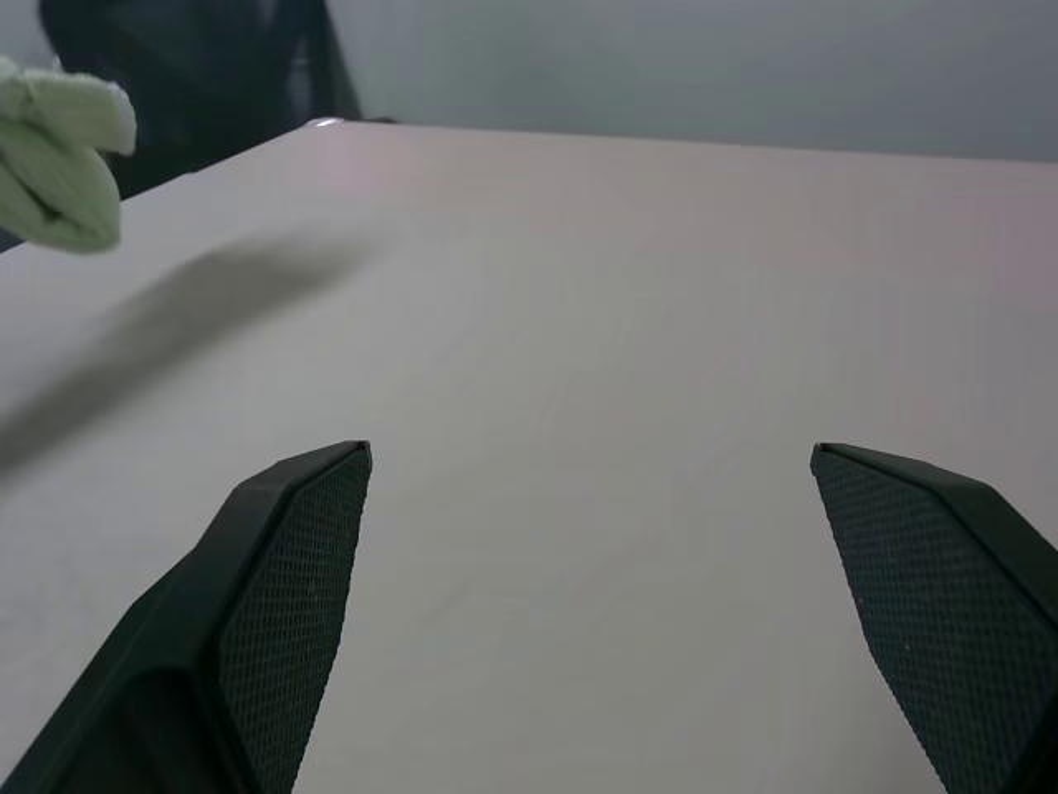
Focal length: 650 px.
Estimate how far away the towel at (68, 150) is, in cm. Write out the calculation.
Real size ≈ 9.8 cm
Edges: (68, 73), (68, 252)
Size in the image = 252 − 73 = 179 px
Distance = focal length × real size / size in the image = 650 × 9.8 / 179 = 35.6 cm
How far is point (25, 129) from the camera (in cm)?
34.8
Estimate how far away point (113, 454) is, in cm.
30.5
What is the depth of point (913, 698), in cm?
7.8
